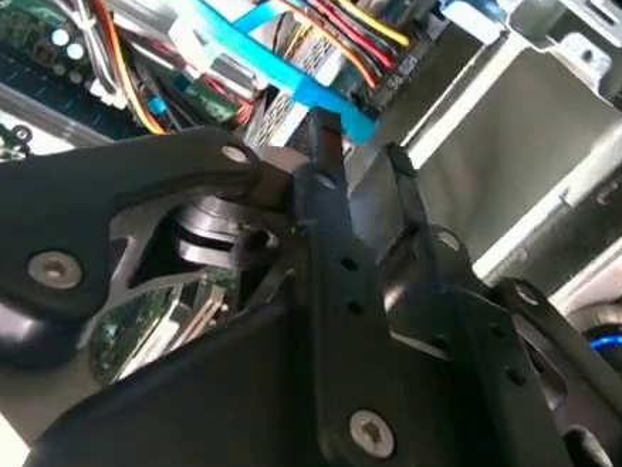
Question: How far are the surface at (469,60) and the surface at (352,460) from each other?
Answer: Just about 13.4 centimeters.

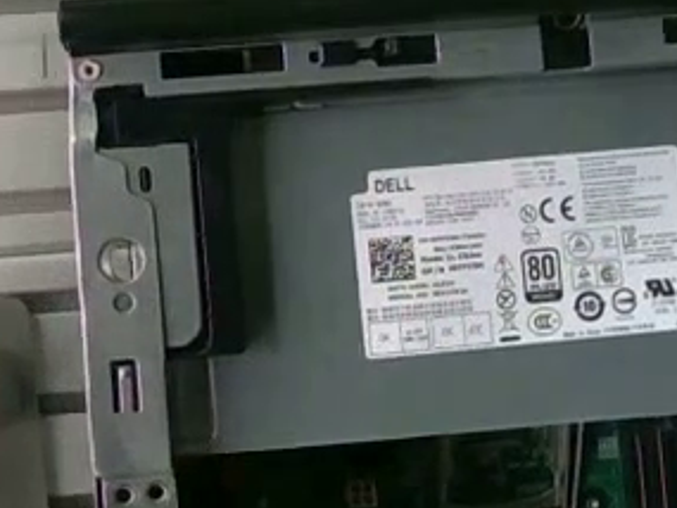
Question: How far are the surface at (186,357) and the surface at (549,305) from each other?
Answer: Just about 8.4 centimeters.

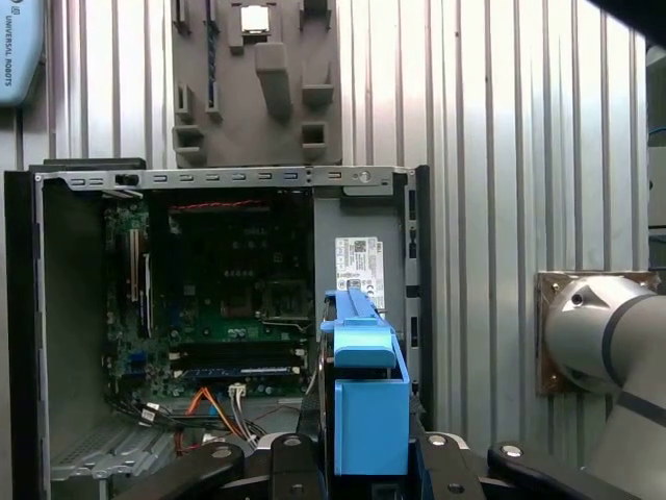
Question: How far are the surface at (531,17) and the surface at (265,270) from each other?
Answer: Just about 48.4 centimeters.

